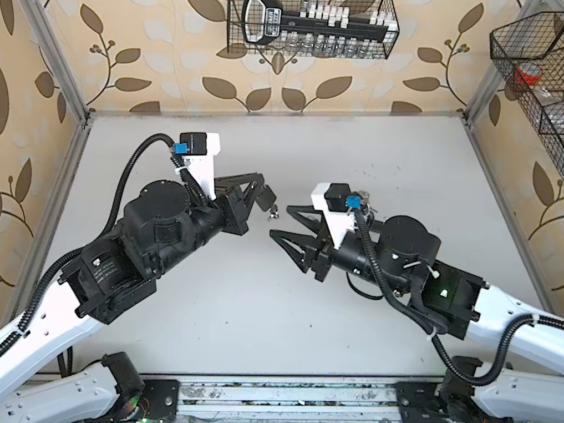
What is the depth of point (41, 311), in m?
0.44
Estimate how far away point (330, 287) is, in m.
0.90
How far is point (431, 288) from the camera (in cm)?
53.6
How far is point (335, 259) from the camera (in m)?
0.59
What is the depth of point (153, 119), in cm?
123.2
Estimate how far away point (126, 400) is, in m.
0.65
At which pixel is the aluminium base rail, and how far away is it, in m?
(300, 418), 0.744 m
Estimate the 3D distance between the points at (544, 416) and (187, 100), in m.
1.05
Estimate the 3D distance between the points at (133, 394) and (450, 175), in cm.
90.2
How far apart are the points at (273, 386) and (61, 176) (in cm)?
78.7
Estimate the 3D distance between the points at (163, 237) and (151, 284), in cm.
6.0
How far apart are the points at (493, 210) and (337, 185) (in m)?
0.69
